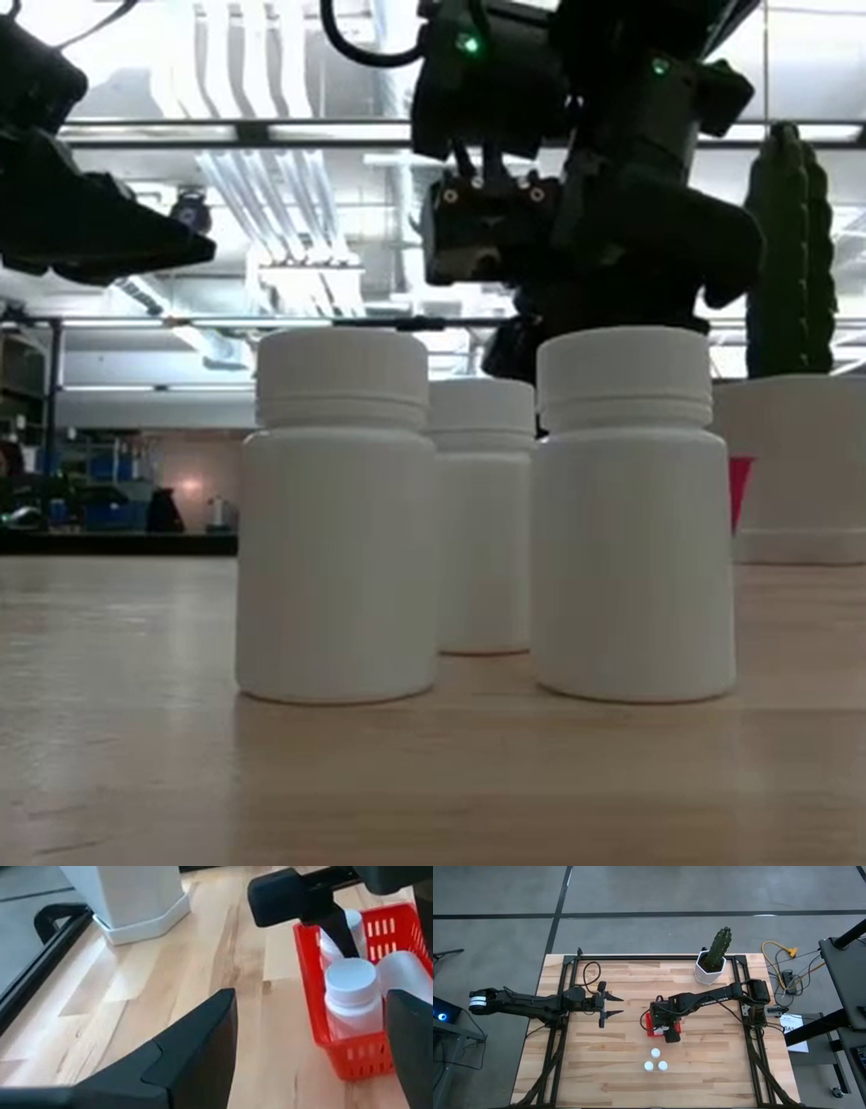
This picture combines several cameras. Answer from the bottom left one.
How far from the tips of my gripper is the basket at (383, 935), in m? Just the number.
0.295

